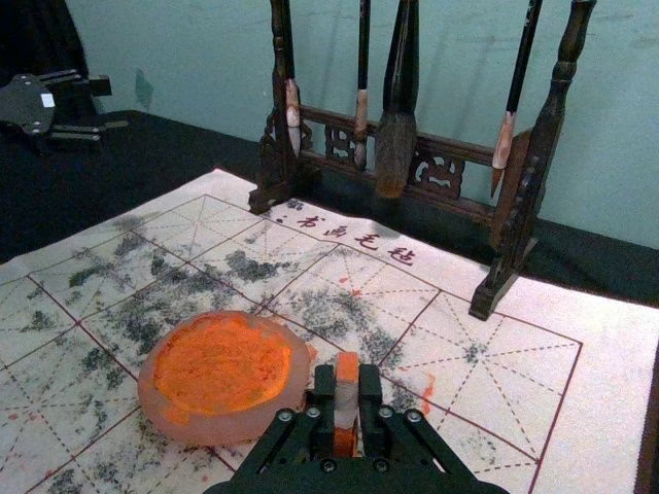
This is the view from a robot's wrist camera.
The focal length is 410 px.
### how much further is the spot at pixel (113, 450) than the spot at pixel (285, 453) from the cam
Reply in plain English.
Approximately 9.6cm.

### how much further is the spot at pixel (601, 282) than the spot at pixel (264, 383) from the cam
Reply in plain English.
Approximately 9.2cm.

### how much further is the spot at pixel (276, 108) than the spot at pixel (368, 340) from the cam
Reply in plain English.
Approximately 12.3cm.

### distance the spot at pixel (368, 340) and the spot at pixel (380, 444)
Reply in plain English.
About 13.8cm.

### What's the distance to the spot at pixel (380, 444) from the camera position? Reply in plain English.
Depth: 14.3cm.

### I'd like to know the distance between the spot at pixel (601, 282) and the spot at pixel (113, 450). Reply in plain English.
approx 35.8cm

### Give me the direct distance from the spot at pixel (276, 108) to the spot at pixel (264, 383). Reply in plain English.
That's roughly 27.9cm.

